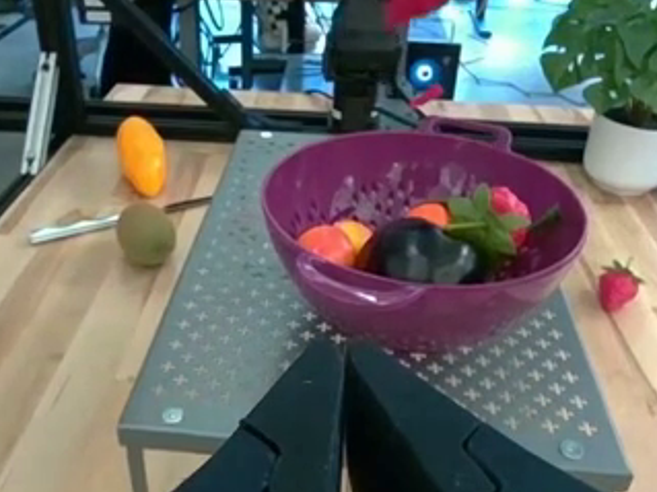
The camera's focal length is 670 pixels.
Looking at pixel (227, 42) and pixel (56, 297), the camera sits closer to pixel (56, 297).
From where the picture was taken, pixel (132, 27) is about 78 centimeters away.
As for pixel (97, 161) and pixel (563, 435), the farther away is pixel (97, 161).
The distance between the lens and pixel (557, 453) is 28 centimeters.
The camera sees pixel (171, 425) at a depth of 28 centimeters.
